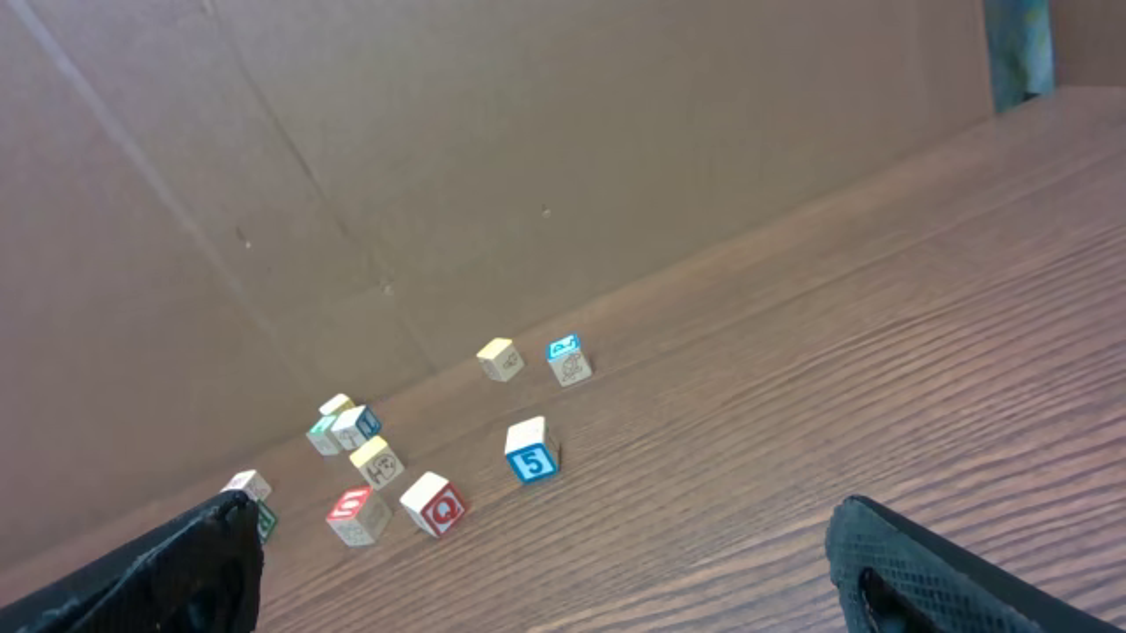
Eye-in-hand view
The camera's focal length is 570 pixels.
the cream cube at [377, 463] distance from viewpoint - 48.9cm.
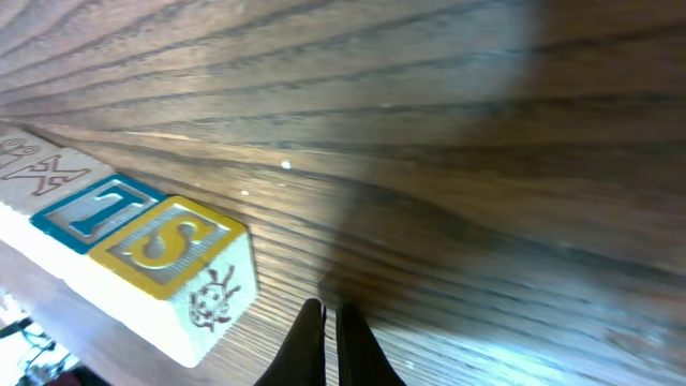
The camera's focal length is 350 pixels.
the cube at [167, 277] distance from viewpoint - 8.6cm.
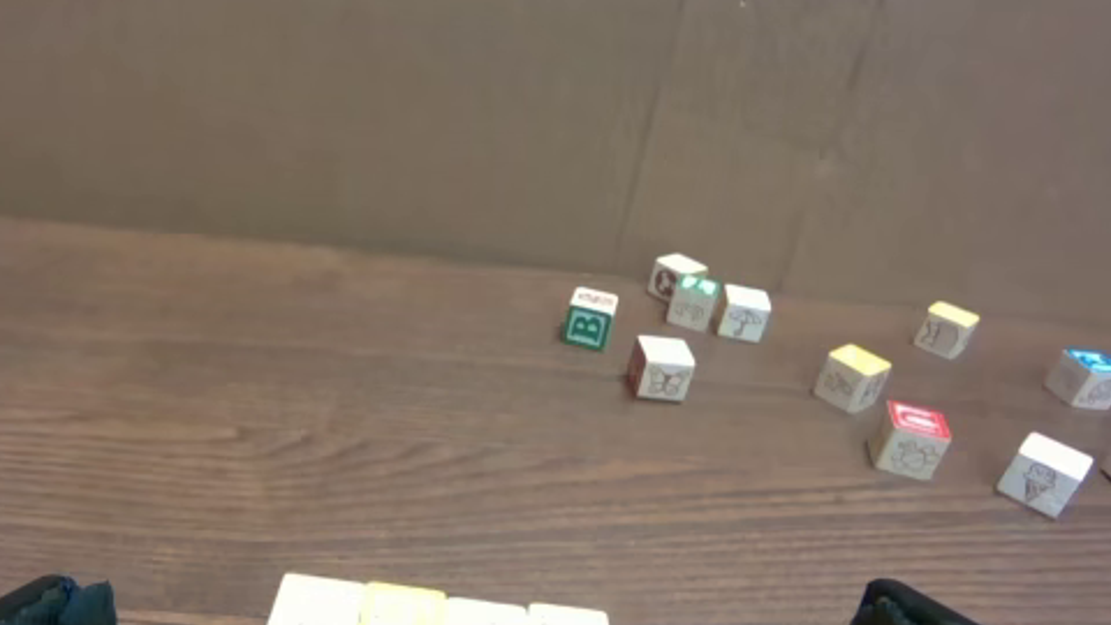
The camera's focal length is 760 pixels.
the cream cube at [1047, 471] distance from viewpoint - 40.4cm.
